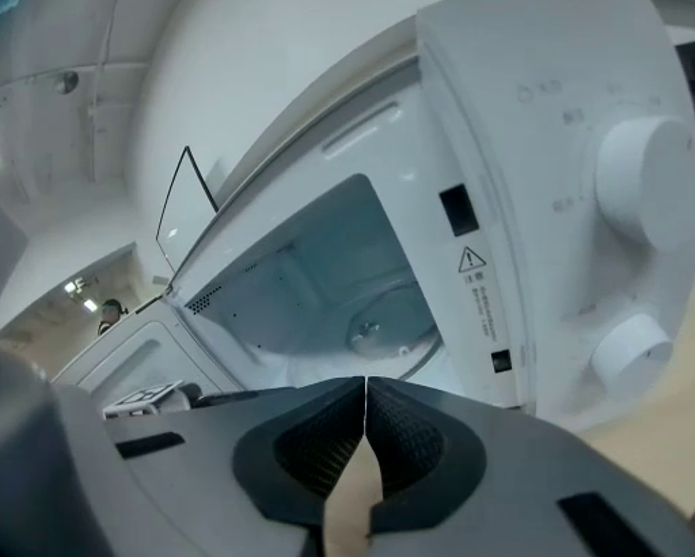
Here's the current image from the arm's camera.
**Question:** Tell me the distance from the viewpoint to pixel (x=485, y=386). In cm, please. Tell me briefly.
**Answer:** It's about 11.8 centimetres away.

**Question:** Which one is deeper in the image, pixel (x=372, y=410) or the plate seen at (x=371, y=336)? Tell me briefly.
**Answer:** The plate seen at (x=371, y=336), it's more distant.

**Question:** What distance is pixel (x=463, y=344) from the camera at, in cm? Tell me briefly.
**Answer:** 10.9 centimetres or so.

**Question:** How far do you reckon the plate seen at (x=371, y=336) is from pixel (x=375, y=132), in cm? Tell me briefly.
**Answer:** 26.5 centimetres

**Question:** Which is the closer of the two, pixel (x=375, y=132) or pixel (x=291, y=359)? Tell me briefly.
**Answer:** The nearer one is pixel (x=375, y=132).

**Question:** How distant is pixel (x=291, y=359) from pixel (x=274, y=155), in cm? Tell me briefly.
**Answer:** Close to 32.2 centimetres.

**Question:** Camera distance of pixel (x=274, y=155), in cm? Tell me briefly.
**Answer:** 9.8 centimetres or so.

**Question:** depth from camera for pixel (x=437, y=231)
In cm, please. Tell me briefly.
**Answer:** Roughly 8.8 centimetres from the viewpoint.

